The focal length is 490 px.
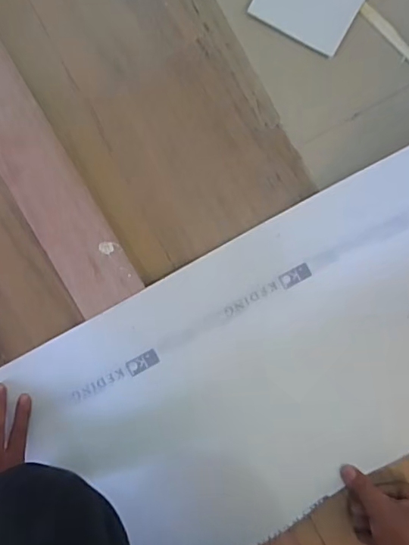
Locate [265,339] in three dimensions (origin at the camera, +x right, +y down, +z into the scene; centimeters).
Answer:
(7.1, 8.1, 61.4)

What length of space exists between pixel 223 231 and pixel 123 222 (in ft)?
0.403

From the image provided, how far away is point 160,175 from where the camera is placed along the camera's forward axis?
59.3cm

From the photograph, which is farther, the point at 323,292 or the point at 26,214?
the point at 323,292

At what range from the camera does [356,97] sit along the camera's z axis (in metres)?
0.620

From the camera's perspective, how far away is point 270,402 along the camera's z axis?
0.615m

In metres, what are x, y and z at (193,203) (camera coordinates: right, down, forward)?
(-0.015, -0.085, 0.602)

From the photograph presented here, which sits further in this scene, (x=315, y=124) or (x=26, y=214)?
(x=315, y=124)

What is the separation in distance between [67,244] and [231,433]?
0.299m

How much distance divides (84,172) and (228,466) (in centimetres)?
39.0

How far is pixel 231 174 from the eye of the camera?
0.606 meters

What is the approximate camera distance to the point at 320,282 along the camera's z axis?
24.26 inches

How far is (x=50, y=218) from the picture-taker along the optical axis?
558 mm

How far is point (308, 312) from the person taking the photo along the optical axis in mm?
621

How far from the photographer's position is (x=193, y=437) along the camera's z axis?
0.588m

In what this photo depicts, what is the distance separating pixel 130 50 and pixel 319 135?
0.825 ft

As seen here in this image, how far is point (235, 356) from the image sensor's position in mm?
603

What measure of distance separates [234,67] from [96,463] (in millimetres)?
506

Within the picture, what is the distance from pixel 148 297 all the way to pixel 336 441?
29.1cm

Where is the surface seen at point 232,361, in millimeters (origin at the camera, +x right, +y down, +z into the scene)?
(31, 107, 602)
